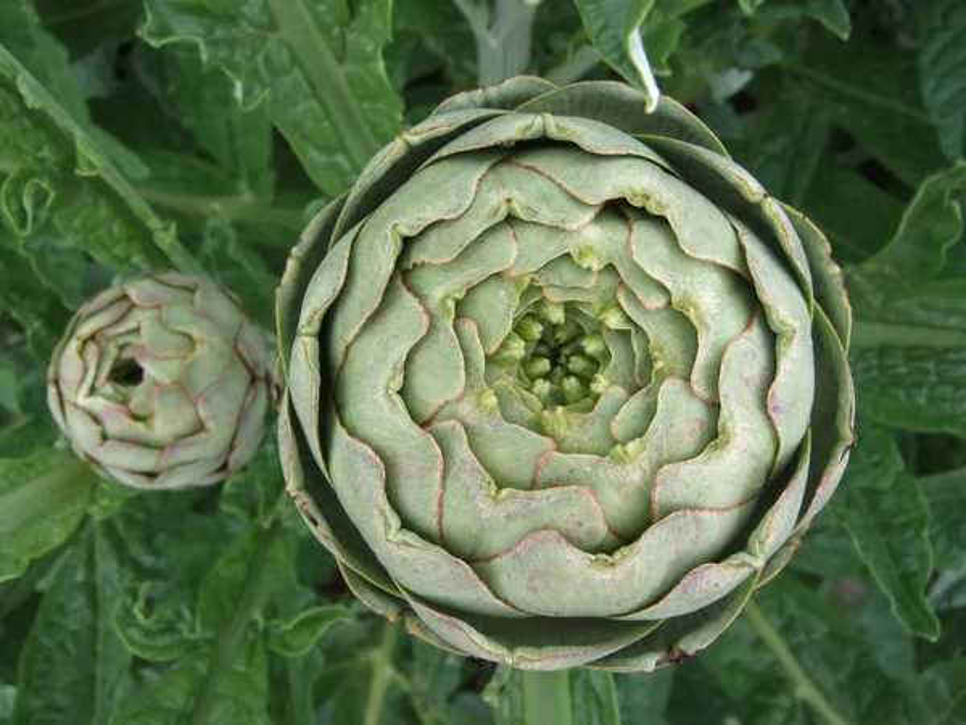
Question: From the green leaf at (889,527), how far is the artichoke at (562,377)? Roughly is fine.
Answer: 9 cm

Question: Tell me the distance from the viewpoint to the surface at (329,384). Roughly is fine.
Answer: 35 cm

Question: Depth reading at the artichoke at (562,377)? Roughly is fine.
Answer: 36 cm

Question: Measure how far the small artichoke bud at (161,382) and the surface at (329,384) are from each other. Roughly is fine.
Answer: 5 cm

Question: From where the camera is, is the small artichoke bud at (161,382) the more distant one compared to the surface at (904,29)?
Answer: Nope

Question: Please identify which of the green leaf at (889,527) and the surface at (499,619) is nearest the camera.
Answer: The surface at (499,619)

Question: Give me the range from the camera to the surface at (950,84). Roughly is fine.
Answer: 45 cm

